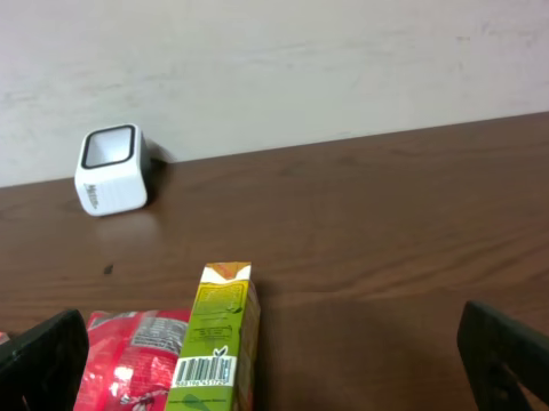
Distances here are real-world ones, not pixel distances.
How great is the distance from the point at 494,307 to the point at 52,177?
674 millimetres

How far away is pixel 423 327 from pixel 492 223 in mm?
161

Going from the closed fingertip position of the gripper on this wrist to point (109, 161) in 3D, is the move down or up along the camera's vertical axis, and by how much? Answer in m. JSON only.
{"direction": "up", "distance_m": 0.094}

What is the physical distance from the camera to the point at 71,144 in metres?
0.608

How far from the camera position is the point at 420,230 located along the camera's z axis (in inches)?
15.26

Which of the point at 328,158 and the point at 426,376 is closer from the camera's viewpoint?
the point at 426,376

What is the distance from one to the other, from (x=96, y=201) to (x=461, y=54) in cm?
55.9

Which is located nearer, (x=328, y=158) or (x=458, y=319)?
(x=458, y=319)

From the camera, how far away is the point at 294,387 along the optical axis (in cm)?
25.9

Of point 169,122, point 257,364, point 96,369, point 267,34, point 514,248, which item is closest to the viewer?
point 96,369

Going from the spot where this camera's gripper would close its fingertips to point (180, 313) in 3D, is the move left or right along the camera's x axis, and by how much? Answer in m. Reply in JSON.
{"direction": "left", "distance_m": 0.073}

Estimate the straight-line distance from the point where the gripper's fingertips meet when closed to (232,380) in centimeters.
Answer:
13.1

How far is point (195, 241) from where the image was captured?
1.392ft

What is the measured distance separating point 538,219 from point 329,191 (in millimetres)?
221

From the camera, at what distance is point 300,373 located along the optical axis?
10.54 inches

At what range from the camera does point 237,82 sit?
0.561m

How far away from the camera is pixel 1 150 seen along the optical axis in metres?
0.611

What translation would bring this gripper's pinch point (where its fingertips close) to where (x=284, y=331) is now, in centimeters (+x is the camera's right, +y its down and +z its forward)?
(1.0, 6.8, 20.6)

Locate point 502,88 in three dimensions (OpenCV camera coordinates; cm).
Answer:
(35.0, -18.0, 57.4)

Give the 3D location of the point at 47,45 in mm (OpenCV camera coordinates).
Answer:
(-331, -234, 527)

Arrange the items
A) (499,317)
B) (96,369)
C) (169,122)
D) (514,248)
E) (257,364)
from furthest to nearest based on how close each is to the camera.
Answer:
(169,122) → (514,248) → (257,364) → (96,369) → (499,317)

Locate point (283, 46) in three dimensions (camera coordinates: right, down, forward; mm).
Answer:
(12, -231, 536)

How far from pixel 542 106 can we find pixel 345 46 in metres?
0.332

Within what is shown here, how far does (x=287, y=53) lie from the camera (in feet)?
1.773

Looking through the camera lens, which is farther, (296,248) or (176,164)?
(176,164)

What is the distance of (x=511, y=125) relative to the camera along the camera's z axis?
0.571 metres

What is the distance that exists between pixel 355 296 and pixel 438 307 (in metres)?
0.066
